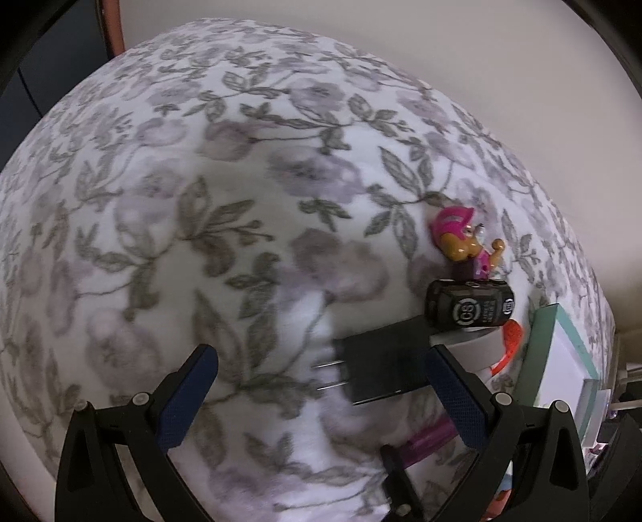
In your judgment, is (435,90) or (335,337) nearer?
(335,337)

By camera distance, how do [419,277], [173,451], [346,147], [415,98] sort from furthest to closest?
1. [415,98]
2. [346,147]
3. [419,277]
4. [173,451]

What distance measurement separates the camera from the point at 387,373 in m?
0.12

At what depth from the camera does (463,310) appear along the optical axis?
135 mm

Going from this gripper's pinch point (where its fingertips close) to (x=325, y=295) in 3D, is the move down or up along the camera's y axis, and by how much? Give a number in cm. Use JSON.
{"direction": "up", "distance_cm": 2.2}

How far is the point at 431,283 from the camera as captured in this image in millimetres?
158

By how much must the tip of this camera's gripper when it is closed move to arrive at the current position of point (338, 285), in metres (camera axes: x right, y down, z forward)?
(0.012, -0.029, 0.027)

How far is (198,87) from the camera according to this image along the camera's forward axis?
19.5 centimetres

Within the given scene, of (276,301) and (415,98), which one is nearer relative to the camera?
(276,301)

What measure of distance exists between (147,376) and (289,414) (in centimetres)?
9.4

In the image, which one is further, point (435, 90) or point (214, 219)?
point (435, 90)

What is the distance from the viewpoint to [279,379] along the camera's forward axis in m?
0.14

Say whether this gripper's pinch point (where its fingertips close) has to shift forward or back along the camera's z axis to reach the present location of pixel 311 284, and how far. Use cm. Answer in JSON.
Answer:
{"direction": "forward", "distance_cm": 2.4}

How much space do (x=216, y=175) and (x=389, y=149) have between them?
6.08 inches

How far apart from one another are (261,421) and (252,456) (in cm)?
2.6

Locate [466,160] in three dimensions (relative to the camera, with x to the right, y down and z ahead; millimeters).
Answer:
(167, -132, 223)

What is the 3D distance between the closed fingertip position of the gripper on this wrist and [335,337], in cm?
2.1

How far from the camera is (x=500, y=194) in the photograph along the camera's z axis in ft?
0.72

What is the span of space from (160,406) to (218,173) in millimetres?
163

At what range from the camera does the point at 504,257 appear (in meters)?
0.19

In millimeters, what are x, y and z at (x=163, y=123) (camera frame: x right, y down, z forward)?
(-155, -151, 173)

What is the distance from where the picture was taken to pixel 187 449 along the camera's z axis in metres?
0.11

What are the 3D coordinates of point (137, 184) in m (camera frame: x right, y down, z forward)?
(-0.151, -0.076, 0.152)

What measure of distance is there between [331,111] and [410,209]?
5.09 inches

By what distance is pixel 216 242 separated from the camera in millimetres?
151

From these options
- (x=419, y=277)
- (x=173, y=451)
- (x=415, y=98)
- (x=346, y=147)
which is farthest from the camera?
(x=415, y=98)

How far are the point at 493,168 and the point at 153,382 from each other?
39.9cm
